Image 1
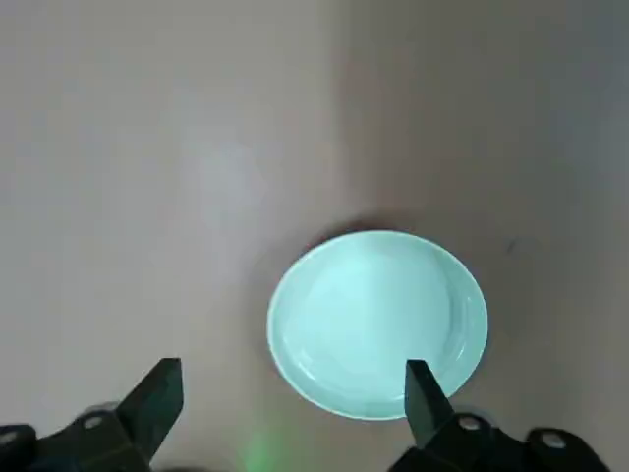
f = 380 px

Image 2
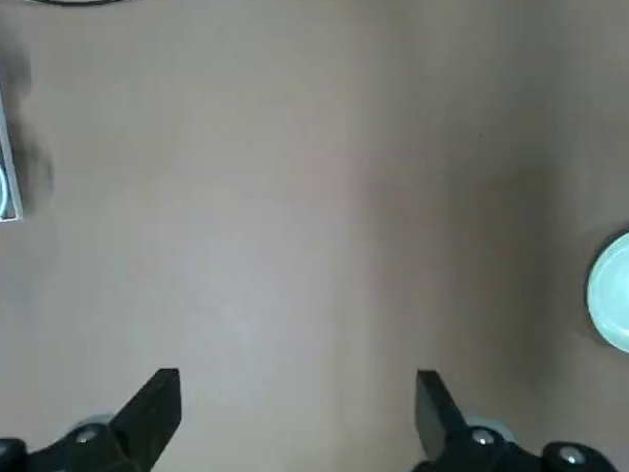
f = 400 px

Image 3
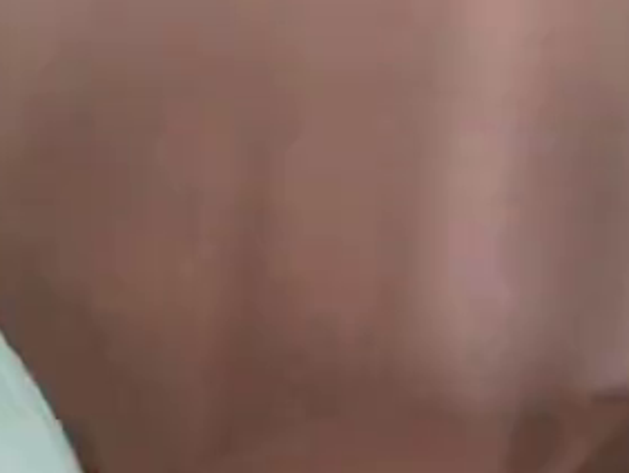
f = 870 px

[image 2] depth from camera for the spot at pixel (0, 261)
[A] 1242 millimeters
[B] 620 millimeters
[B]
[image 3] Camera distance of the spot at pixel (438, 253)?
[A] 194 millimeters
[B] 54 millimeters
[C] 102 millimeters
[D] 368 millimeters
[A]
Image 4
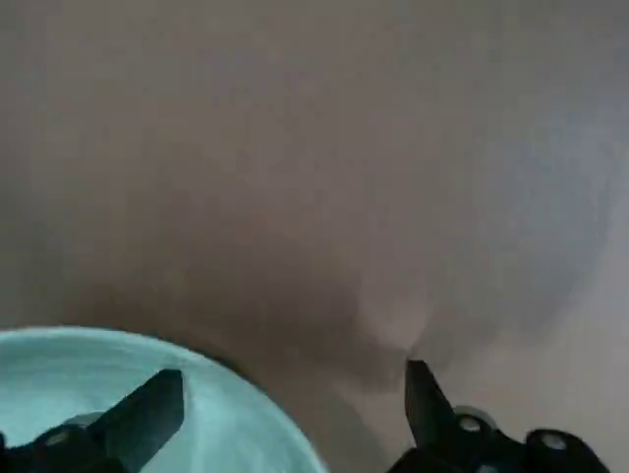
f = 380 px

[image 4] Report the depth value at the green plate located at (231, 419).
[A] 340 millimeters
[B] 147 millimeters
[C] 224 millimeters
[B]
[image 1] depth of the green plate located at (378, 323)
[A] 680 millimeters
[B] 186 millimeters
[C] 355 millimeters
[C]
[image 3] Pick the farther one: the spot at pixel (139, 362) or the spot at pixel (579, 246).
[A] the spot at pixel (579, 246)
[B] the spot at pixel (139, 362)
[A]
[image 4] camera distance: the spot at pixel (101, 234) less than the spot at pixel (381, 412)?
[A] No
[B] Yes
[B]
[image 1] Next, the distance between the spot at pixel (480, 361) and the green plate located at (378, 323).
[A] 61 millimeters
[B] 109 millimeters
[B]
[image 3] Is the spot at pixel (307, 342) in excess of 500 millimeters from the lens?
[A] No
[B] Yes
[A]
